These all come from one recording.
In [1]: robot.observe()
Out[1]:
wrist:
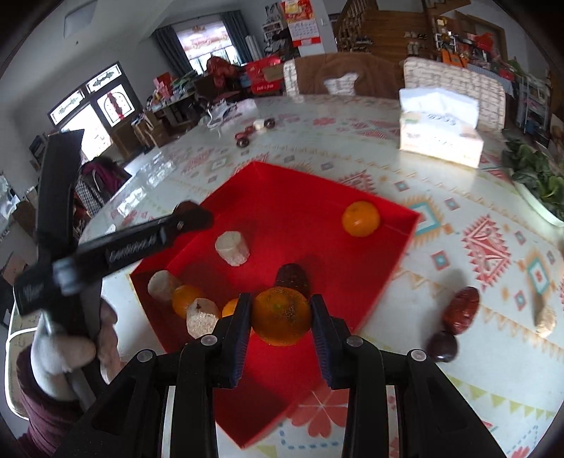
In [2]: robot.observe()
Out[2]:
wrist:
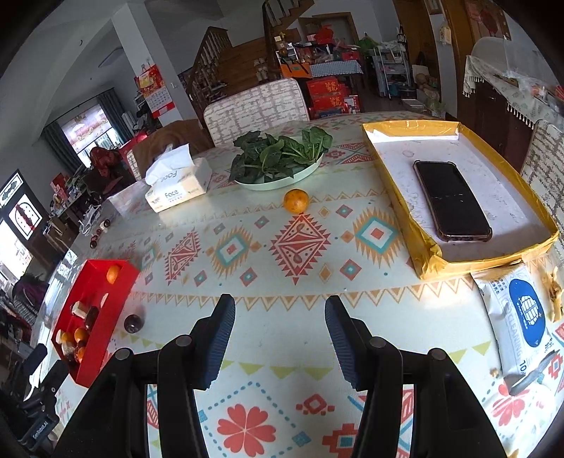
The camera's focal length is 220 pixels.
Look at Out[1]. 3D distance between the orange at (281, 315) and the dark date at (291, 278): 72 millimetres
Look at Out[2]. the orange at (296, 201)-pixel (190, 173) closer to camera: the orange at (296, 201)
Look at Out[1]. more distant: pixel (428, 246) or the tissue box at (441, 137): the tissue box at (441, 137)
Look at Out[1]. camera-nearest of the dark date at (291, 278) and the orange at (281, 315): the orange
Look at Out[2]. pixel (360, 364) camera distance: 65 millimetres
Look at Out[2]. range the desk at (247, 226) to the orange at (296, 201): 83 millimetres
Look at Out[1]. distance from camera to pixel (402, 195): 229 millimetres
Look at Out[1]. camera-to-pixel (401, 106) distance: 243 millimetres
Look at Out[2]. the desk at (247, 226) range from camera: 309 millimetres
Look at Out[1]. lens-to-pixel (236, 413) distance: 134 millimetres
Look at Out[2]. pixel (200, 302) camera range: 242 millimetres
